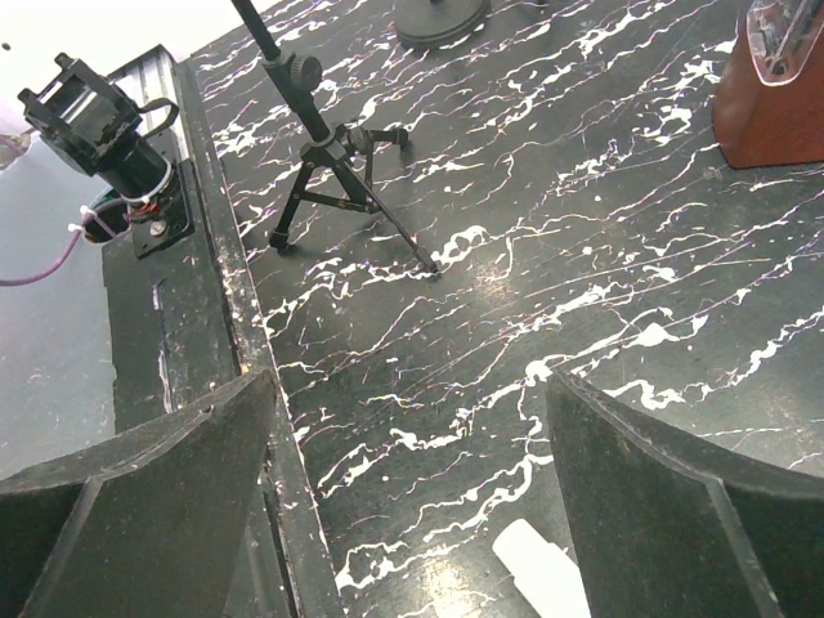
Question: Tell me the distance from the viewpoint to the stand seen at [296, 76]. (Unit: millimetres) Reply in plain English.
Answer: The stand seen at [296, 76] sits 320mm from the camera.

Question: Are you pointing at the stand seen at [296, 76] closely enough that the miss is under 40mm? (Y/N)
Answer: N.

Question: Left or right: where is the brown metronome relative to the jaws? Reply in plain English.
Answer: For alignment with the brown metronome, the direction of travel is right.

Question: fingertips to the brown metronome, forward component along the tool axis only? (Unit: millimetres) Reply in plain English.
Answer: The along-axis distance from the fingertips to the brown metronome works out to 231mm.

